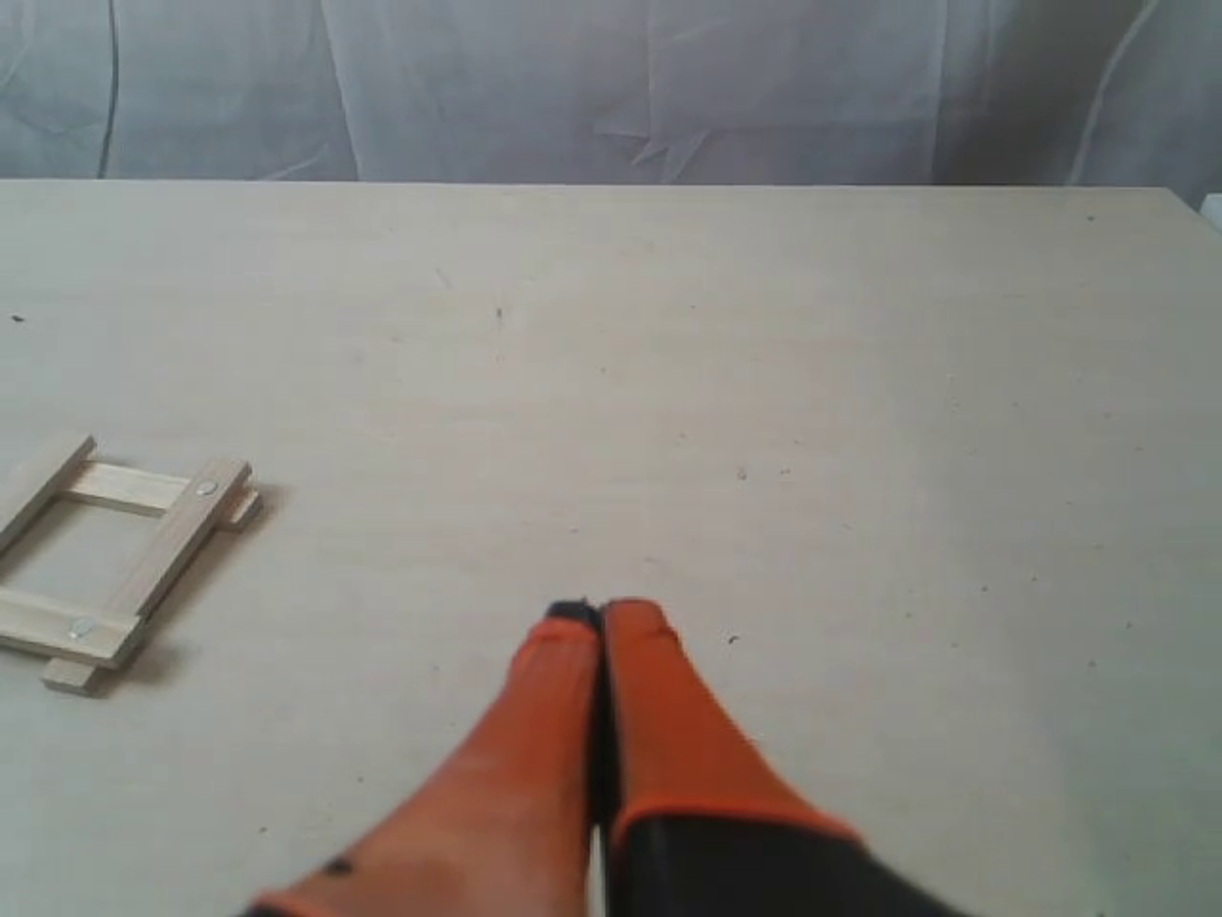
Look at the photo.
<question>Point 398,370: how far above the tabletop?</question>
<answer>0.0 cm.</answer>
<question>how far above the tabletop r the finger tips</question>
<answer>16.9 cm.</answer>
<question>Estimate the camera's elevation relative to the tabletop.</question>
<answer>26.7 cm.</answer>
